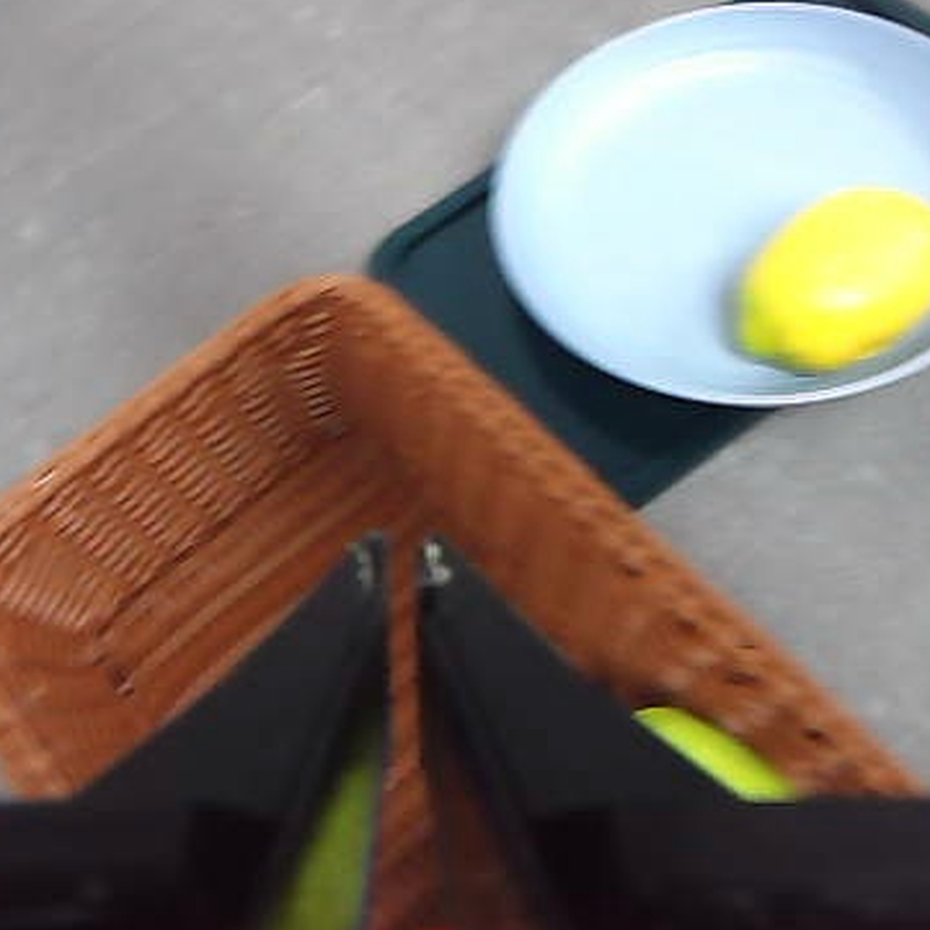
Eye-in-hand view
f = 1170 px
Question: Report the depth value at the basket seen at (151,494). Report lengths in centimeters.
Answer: 43.7 cm

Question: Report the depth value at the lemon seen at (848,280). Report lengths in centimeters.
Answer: 40.7 cm

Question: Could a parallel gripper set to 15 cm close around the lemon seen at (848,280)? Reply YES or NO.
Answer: YES

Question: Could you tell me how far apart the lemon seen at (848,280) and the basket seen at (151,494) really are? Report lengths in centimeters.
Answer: 26.2 cm

